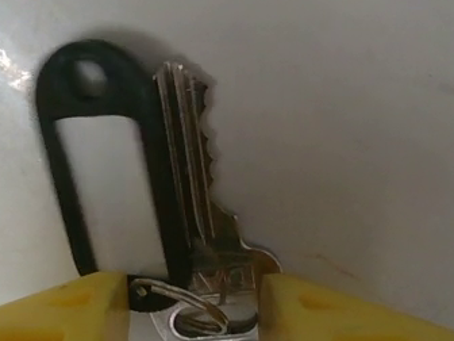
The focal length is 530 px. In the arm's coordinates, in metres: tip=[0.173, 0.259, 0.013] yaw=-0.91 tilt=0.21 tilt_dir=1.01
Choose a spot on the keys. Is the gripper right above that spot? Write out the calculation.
Keys: at (193, 188)
Where the gripper would land: (195, 297)
Offset right in the picture ~ 0.000 m
Offset up in the picture ~ 0.021 m
Picture right, in the arm's axes = (cos(yaw), sin(yaw)) = (cos(-0.91), sin(-0.91)) = (0.614, -0.790)
Picture up, in the arm's axes = (-sin(yaw), cos(yaw)) = (0.790, 0.614)
Move = offset right * picture right + offset up * picture up = 0.000 * (0.614, -0.790) + 0.021 * (0.790, 0.614) = (0.017, 0.013) m
Target = tip + move = (0.173, 0.259) + (0.017, 0.013) = (0.190, 0.272) m
Distance to move = sqrt(0.017**2 + 0.013**2) = 0.021 m
Lined up (within 0.02 m)? 0.021 >= 0.02, so no
